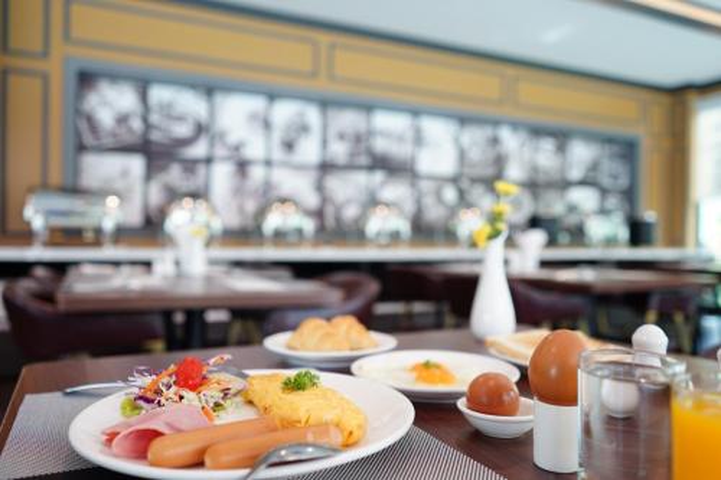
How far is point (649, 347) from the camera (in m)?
0.734
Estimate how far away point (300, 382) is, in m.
0.714
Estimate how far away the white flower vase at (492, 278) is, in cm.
131.9
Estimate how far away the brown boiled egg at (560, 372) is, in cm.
63.3
